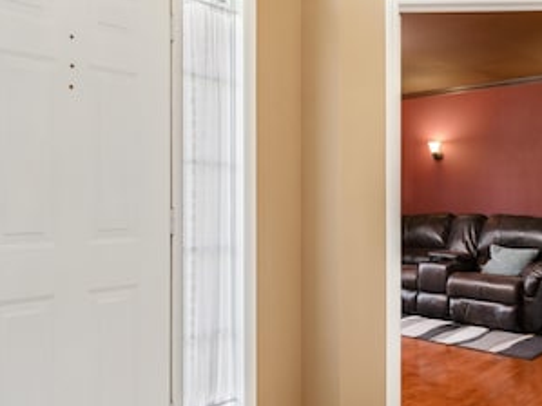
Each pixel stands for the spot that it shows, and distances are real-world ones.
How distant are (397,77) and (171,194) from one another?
127 centimetres

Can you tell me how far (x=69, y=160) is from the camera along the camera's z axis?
2014 mm

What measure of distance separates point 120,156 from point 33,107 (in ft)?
1.29

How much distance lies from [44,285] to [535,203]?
229 inches

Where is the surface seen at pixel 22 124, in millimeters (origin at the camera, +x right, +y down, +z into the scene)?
(-867, -275, 1876)

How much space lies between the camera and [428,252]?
21.2 feet

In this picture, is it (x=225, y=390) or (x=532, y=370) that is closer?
(x=225, y=390)

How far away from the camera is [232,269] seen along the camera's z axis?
2.69 metres

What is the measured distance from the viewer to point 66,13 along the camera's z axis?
1996 mm

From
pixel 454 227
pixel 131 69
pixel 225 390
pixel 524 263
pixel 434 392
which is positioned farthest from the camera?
pixel 454 227

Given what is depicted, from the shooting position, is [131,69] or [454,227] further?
[454,227]

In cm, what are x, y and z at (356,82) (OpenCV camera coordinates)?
(41, -60, 279)

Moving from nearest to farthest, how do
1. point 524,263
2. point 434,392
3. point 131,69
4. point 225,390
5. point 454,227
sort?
point 131,69 → point 225,390 → point 434,392 → point 524,263 → point 454,227

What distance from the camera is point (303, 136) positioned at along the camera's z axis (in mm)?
2955

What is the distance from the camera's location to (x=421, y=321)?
5.64 metres

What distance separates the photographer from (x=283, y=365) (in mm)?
2873

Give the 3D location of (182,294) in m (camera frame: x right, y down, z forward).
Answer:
(-0.40, 0.40, 2.43)

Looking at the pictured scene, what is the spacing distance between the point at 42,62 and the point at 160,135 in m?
0.57

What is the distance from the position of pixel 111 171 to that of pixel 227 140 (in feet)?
2.27

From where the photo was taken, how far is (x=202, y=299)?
101 inches

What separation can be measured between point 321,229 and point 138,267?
40.2 inches

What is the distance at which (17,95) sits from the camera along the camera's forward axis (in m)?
1.86
